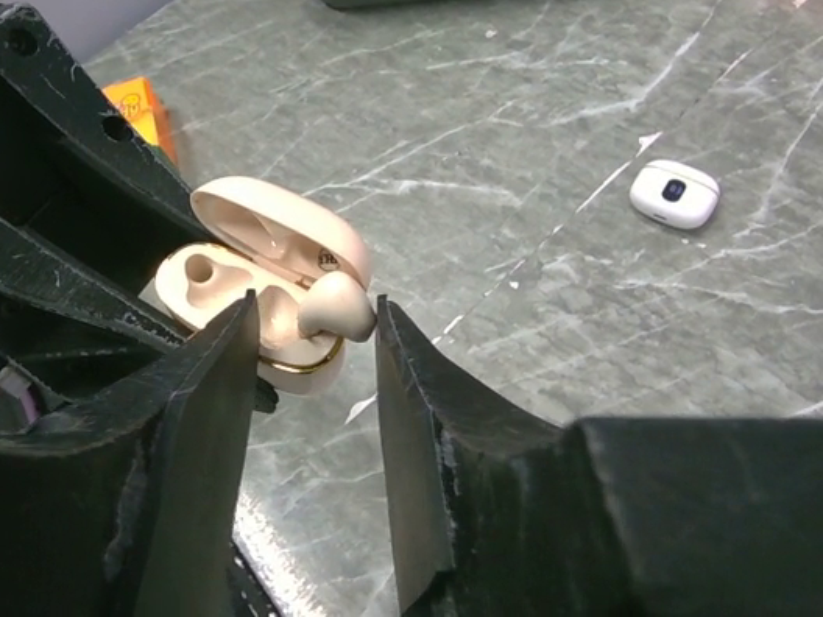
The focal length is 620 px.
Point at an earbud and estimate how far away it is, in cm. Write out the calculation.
Location: (335, 306)
Edge pixels: (335, 333), (340, 271)
Apparent size = √((340 − 335)² + (333 − 271)²) = 62 px
True size ≈ 1.5 cm
Distance = focal length × true size / apparent size = 620 × 1.5 / 62 = 15.0 cm
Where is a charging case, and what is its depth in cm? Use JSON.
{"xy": [284, 242], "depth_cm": 15.9}
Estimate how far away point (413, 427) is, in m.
0.080
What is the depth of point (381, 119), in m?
0.542
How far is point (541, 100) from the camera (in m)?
0.513
